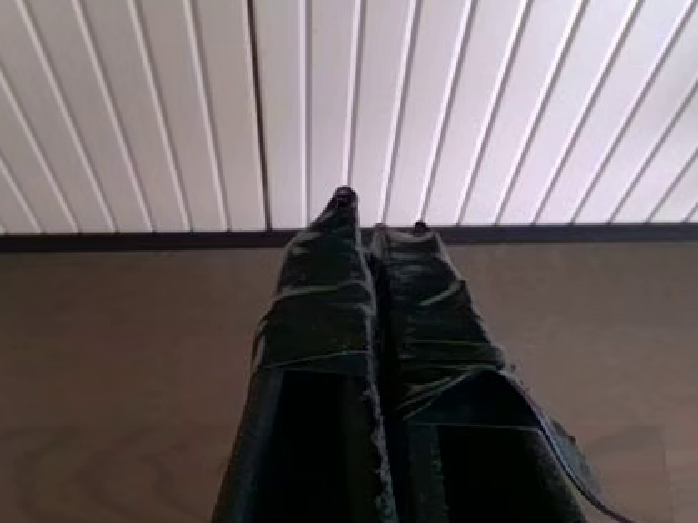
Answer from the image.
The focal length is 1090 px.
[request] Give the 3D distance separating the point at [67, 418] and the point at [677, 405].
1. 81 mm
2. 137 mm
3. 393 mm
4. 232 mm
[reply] 3
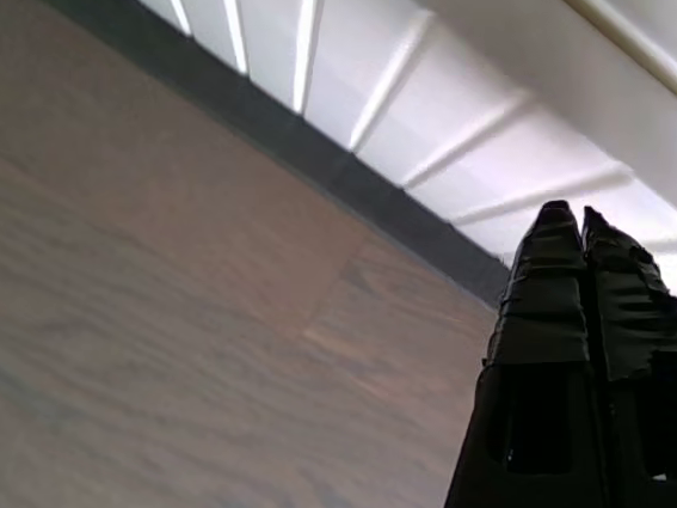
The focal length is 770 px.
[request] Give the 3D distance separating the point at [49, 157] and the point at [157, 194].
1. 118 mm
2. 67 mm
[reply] 2
